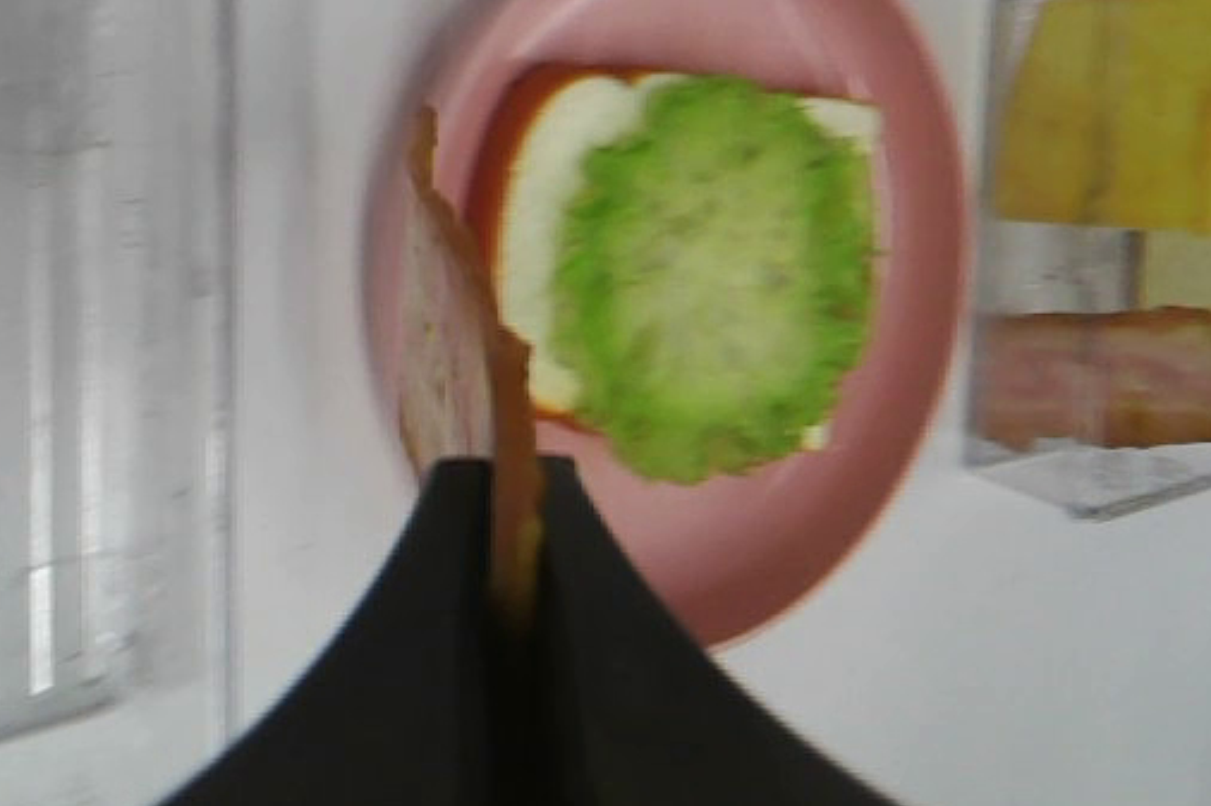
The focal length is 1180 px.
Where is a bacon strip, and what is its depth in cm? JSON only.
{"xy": [1149, 379], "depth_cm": 37.9}
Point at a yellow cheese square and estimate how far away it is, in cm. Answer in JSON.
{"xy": [1123, 82], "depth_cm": 38.5}
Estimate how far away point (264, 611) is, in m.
0.294
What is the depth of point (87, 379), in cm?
26.7
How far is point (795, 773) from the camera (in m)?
0.067
